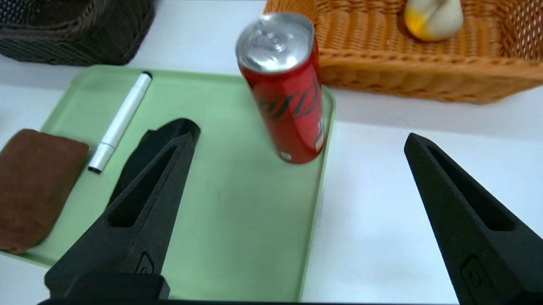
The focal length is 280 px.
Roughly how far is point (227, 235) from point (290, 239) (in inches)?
2.53

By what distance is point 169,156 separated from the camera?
4.03 inches

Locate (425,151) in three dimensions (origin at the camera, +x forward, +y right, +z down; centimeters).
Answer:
(10.1, 5.7, 0.0)

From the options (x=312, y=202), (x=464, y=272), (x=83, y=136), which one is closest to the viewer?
(x=464, y=272)

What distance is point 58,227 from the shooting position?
0.320 metres

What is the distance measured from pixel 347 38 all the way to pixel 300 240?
10.23 inches

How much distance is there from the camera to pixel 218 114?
1.157 feet

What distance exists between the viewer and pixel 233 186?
30.7cm

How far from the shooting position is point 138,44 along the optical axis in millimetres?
432

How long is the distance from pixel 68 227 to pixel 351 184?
1.051 ft

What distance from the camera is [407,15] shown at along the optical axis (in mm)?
327

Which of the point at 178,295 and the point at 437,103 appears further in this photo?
the point at 437,103

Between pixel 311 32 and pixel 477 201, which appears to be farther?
pixel 311 32

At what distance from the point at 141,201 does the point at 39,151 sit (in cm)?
30.7

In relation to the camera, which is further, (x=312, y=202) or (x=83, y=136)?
(x=83, y=136)

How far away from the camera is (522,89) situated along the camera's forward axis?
0.250 meters

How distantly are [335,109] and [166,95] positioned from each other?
0.227 m

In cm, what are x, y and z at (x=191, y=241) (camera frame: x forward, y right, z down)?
(28.8, -8.2, 9.2)

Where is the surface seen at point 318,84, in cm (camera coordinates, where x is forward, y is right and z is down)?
(21.6, 3.7, -5.3)

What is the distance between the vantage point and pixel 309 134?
254 millimetres

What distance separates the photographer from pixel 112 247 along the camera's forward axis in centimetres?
6.6

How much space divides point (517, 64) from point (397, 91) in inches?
4.20

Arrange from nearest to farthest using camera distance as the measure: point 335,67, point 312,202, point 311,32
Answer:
point 311,32 → point 335,67 → point 312,202
